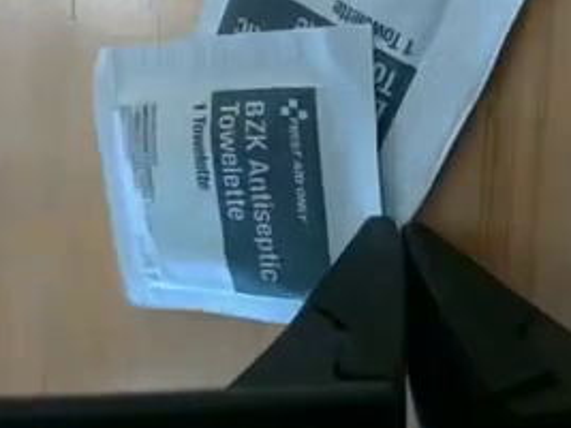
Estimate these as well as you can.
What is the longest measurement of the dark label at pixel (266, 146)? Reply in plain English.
It comes to about 1.4 inches.
